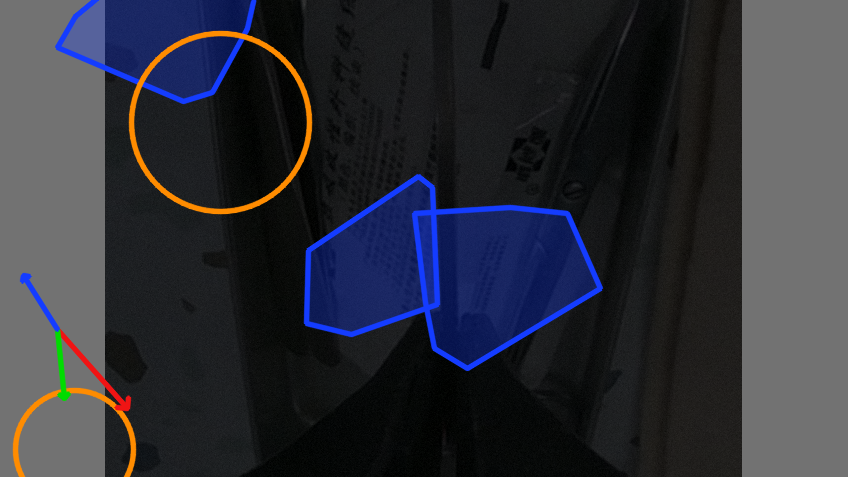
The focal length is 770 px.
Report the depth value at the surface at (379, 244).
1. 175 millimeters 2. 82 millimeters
1. 175 millimeters

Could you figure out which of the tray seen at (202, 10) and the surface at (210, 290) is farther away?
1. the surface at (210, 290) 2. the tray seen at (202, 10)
1. the surface at (210, 290)

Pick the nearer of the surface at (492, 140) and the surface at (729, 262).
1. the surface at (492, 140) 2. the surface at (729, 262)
1. the surface at (492, 140)

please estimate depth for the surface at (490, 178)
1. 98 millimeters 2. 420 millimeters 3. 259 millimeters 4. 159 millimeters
4. 159 millimeters

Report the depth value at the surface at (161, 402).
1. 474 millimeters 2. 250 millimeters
2. 250 millimeters

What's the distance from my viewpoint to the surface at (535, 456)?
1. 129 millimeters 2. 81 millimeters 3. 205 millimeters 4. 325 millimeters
2. 81 millimeters

